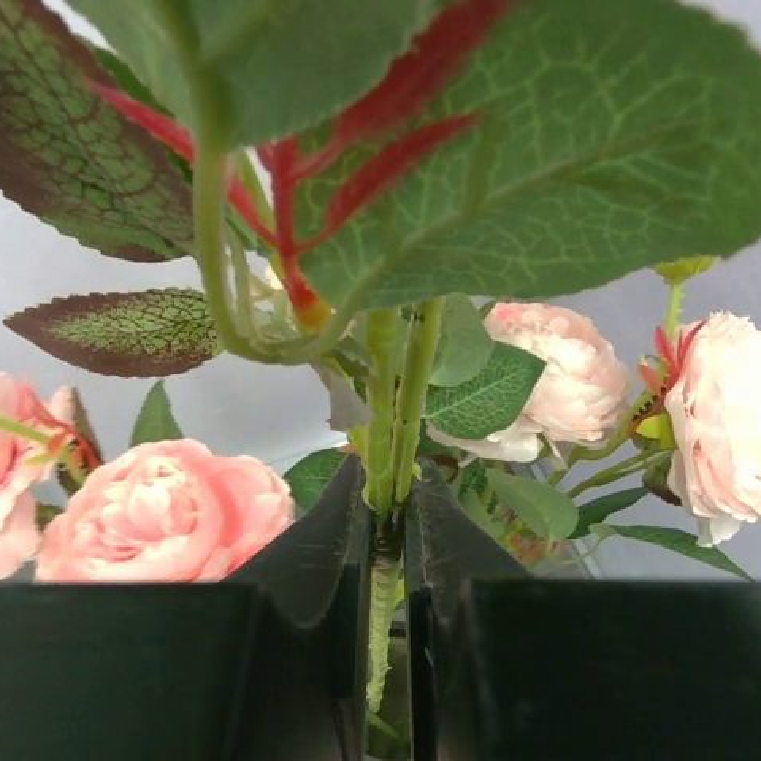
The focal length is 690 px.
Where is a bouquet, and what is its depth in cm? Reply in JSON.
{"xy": [414, 165], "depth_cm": 7.7}
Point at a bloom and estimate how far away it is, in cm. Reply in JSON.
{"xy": [176, 511], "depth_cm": 19.2}
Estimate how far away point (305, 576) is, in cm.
8.1
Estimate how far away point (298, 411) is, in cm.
62.2
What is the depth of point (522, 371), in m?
0.232
